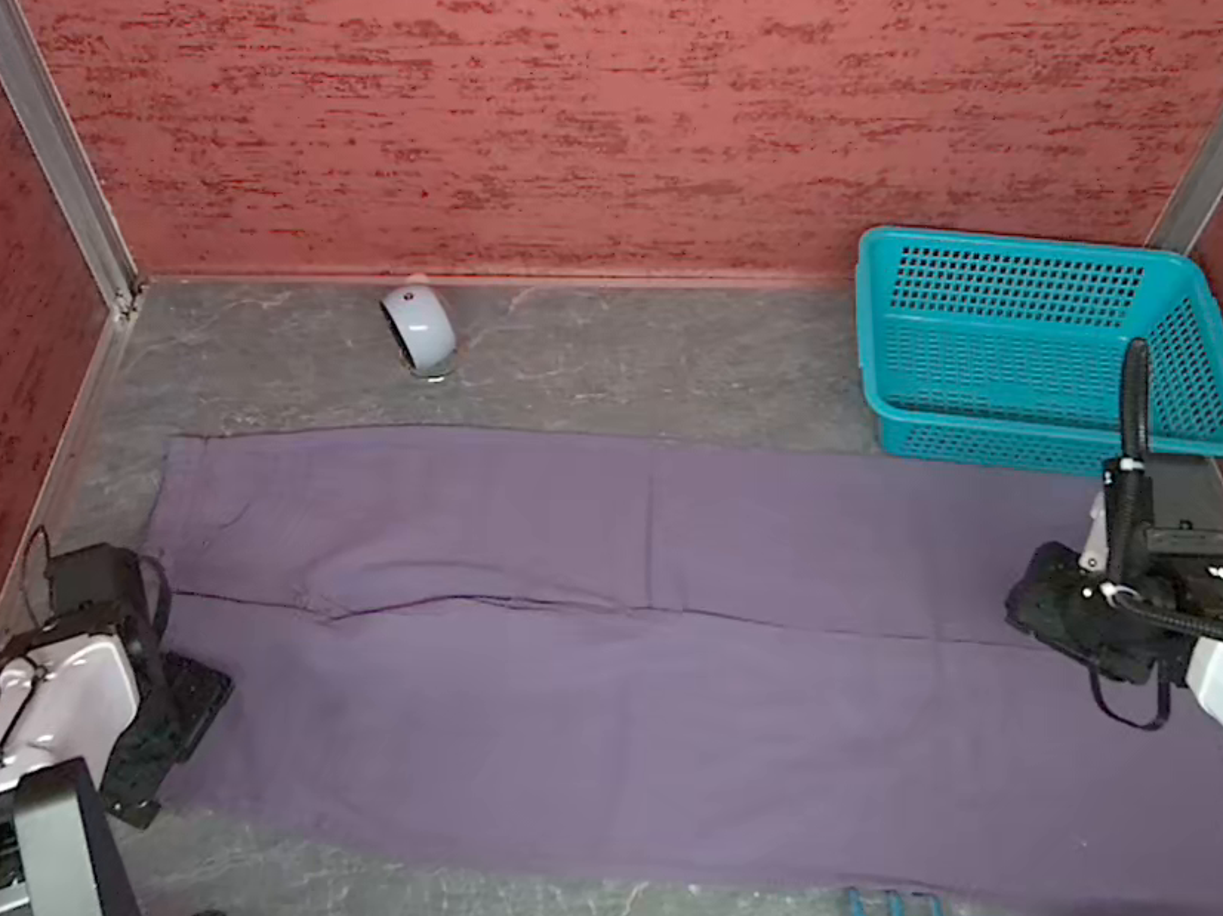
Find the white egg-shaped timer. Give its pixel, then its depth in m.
(416, 315), 1.089 m
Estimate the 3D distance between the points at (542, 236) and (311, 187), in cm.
26.0
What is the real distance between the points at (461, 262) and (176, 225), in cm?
32.2
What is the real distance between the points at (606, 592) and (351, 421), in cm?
33.3
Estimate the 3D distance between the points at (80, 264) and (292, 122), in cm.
32.0
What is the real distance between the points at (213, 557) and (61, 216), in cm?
44.3
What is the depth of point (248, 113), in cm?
109.4
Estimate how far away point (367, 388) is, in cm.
114.4
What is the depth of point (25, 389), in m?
1.081
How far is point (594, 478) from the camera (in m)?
1.059
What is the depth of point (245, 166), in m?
1.148
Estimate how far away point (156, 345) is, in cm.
118.6
